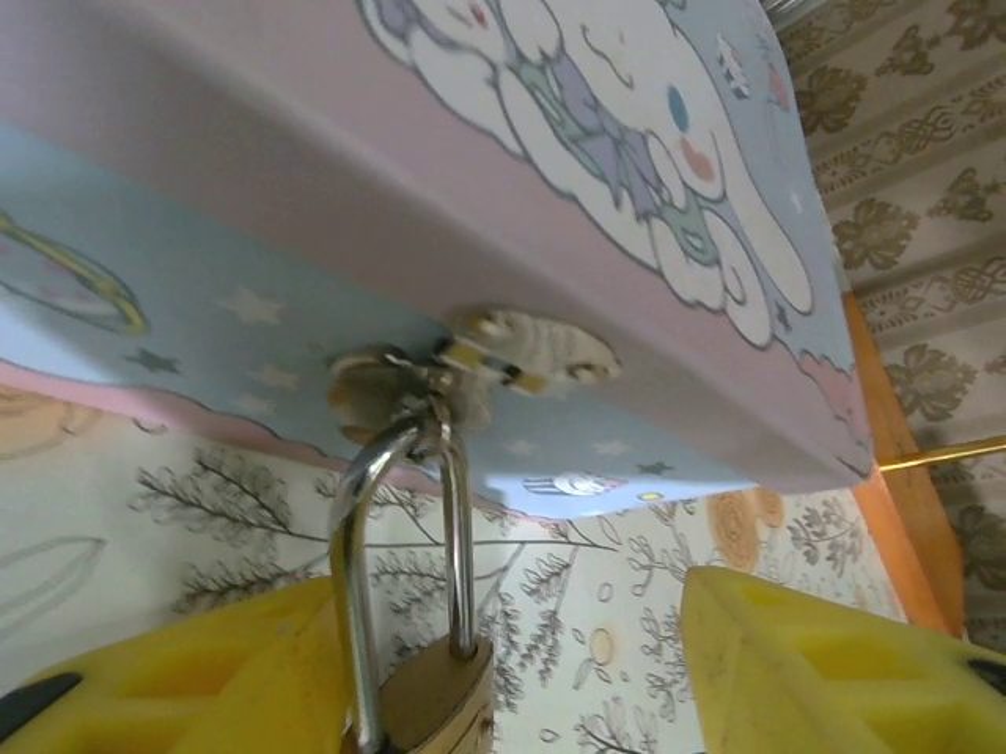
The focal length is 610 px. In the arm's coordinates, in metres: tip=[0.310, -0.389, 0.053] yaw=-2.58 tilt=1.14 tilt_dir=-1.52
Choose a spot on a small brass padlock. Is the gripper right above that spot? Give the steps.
Small brass padlock: at (433, 701)
Spot straight below the gripper: (466, 608)
Offset right in the picture: about -0.004 m
Offset up in the picture: about -0.014 m
Picture right, in the arm's axes = (cos(yaw), sin(yaw)) = (cos(-2.58), sin(-2.58)) = (-0.846, -0.533)
Picture up, in the arm's axes = (-sin(yaw), cos(yaw)) = (0.533, -0.846)
Move = offset right * picture right + offset up * picture up = -0.004 * (-0.846, -0.533) + (-0.014) * (0.533, -0.846) = (-0.004, 0.014) m
New position = tip + move = (0.310, -0.389) + (-0.004, 0.014) = (0.306, -0.375) m
Distance to move = sqrt((-0.004)^2 + 0.014^2) = 0.015 m
Lined up (within 0.02 m)? 0.015 < 0.02, so yes
